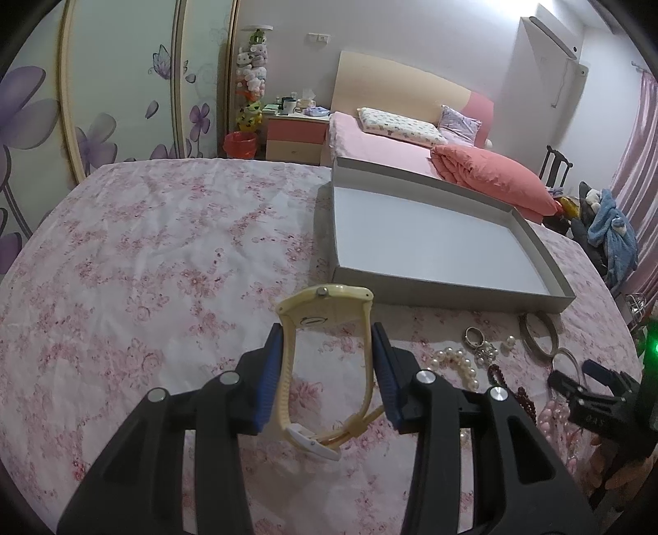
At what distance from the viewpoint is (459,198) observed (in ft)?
1.127

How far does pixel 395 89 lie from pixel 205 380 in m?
2.215

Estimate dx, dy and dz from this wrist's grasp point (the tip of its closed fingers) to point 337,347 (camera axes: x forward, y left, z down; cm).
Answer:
(3.9, -0.7, 2.0)

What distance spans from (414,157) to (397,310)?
1.455 m

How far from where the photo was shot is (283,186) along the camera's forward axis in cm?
30.6

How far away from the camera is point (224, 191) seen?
0.926ft

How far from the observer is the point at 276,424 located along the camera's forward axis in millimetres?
125

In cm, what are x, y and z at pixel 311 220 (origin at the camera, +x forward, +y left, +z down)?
(26.5, 1.8, -5.1)

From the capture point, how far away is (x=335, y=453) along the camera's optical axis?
0.097 m

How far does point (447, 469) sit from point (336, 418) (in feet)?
0.356

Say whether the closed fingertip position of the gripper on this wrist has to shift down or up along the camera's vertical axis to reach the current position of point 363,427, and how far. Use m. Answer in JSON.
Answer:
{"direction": "down", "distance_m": 0.043}

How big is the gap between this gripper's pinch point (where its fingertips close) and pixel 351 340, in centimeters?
5.1

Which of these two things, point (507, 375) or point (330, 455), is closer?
point (330, 455)

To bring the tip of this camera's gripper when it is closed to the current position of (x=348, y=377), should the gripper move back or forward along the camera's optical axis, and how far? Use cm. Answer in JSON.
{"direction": "forward", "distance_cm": 2.5}

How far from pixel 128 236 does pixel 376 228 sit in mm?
273

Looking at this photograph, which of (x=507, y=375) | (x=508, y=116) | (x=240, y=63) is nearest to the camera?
(x=507, y=375)

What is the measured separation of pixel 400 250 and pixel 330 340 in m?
0.129

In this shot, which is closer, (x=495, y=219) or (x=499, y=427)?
(x=499, y=427)

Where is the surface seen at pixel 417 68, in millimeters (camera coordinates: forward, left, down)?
(1509, -740, -1663)

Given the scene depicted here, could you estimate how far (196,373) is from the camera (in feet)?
0.448

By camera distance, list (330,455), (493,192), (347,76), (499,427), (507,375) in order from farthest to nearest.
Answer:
1. (347,76)
2. (493,192)
3. (507,375)
4. (330,455)
5. (499,427)

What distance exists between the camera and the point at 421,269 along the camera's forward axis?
0.781 ft

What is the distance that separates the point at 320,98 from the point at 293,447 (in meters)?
2.207

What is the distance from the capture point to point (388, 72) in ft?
5.002

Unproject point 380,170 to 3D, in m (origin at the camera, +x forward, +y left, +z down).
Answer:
(0.324, -0.071, -0.134)

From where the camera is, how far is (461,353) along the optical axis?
0.570 feet

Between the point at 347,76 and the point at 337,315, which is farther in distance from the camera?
the point at 347,76
